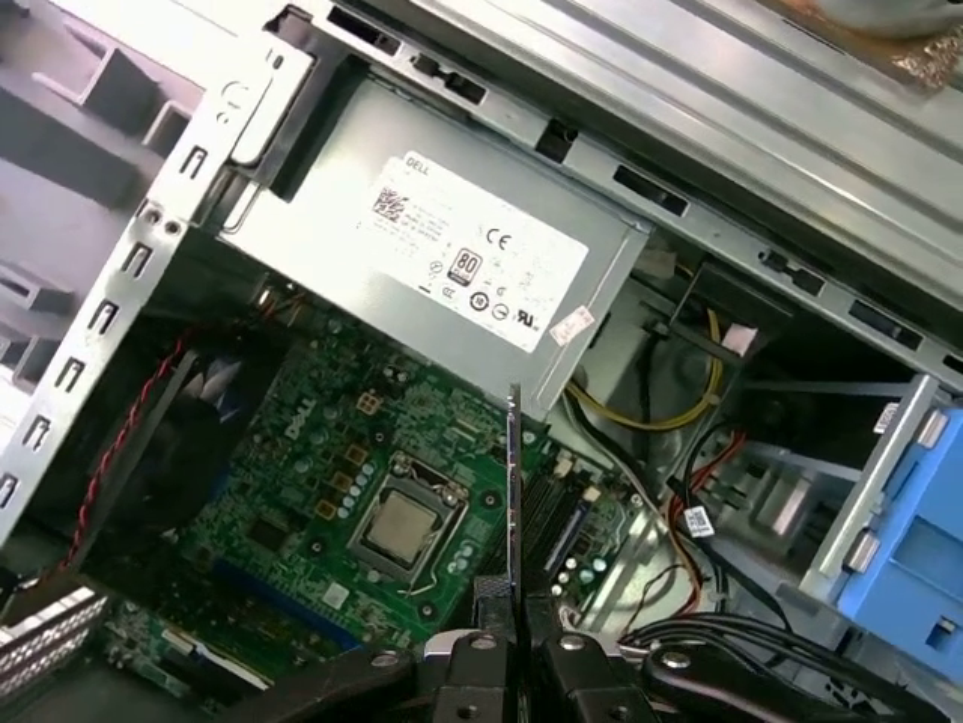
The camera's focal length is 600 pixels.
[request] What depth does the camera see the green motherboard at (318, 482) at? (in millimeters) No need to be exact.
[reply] About 351 mm.
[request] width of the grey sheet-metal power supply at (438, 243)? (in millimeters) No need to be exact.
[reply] About 79 mm.
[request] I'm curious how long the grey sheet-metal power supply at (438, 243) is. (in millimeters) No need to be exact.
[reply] About 113 mm.
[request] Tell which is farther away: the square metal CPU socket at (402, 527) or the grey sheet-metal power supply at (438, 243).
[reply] The square metal CPU socket.
